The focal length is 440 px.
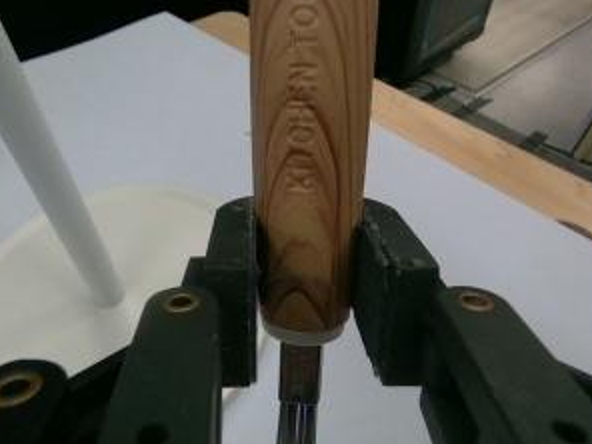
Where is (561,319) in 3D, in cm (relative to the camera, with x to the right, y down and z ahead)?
(16.6, 6.1, 27.9)

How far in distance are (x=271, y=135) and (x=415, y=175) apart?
30.0cm

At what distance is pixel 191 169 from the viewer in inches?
14.55

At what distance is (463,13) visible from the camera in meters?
1.758

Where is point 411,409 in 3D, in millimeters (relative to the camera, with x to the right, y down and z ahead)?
(63, 102, 239)

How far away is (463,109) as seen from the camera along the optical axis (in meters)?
1.610

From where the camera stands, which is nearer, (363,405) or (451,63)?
(363,405)

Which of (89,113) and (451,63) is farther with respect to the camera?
(451,63)

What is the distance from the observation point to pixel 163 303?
71 millimetres

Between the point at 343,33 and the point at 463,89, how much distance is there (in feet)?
5.922

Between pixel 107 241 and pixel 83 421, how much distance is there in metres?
0.261

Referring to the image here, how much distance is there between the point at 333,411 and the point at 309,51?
0.684ft

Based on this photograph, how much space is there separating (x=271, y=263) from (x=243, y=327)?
0.063 feet

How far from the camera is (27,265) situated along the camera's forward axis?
288 millimetres

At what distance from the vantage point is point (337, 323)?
97 millimetres

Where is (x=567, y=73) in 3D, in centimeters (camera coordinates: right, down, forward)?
(108.5, -59.8, 178.1)

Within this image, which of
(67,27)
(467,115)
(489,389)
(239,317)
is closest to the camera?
(489,389)

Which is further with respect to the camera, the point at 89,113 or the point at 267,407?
the point at 89,113

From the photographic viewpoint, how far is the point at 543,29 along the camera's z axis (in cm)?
205.5

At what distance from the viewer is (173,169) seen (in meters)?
0.369

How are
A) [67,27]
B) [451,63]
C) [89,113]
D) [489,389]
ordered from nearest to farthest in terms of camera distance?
[489,389], [89,113], [67,27], [451,63]

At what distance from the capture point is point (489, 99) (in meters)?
1.650

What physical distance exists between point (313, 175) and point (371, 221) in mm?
18
